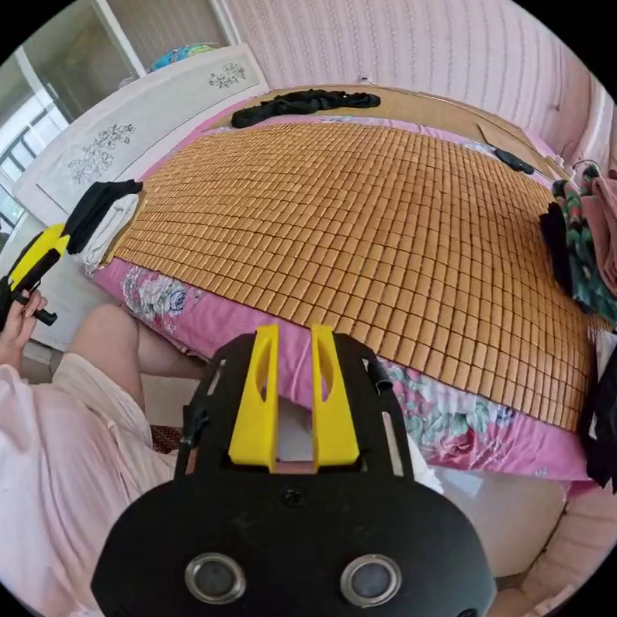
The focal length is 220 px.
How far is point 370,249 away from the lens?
40.7 cm

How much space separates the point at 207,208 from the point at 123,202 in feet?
1.246

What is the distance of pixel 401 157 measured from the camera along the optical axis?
0.545 m

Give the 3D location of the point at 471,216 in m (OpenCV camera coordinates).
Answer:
(0.391, -0.226, 0.415)

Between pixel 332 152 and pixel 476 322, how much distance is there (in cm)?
62.8

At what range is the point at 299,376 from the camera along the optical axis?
32.9cm

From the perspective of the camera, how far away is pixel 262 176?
58.8cm

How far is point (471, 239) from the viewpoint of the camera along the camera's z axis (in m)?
0.386

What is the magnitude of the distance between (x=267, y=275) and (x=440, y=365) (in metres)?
0.341

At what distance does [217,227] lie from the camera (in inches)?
20.02

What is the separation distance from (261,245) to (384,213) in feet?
0.923

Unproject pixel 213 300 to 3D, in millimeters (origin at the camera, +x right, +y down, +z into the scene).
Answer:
(-190, -18, 412)

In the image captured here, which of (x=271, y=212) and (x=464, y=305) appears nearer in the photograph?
(x=464, y=305)

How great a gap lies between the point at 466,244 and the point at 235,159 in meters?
0.792

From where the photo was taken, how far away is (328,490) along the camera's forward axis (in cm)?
4.2

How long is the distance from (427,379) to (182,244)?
2.039 ft

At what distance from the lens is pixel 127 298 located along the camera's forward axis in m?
0.497

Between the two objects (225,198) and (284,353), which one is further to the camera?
(225,198)

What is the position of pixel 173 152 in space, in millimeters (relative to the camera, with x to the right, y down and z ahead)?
(-774, -945, 948)

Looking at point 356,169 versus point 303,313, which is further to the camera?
point 356,169

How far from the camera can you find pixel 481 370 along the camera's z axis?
10.79 inches
